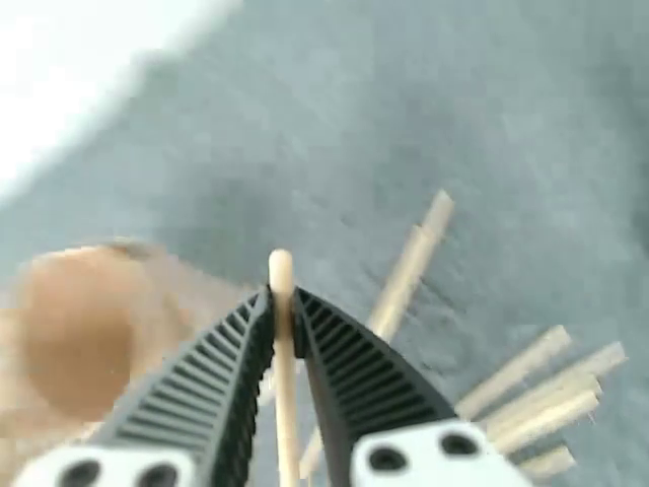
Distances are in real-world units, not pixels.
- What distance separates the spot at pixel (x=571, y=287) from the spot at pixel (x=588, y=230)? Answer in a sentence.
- A string stretched from the spot at pixel (x=571, y=287) to the spot at pixel (x=588, y=230) would measure 3.9 cm.
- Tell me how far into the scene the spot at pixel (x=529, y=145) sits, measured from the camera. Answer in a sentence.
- The distance from the camera to the spot at pixel (x=529, y=145) is 31.4 cm.
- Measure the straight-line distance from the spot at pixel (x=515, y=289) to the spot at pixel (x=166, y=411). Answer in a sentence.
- Taking depth into account, the spot at pixel (x=515, y=289) and the spot at pixel (x=166, y=411) are 26.7 cm apart.
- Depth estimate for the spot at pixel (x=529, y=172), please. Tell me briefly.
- The spot at pixel (x=529, y=172) sits 31.1 cm from the camera.
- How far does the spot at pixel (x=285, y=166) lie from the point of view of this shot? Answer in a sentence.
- The estimated depth of the spot at pixel (x=285, y=166) from the camera is 36.6 cm.
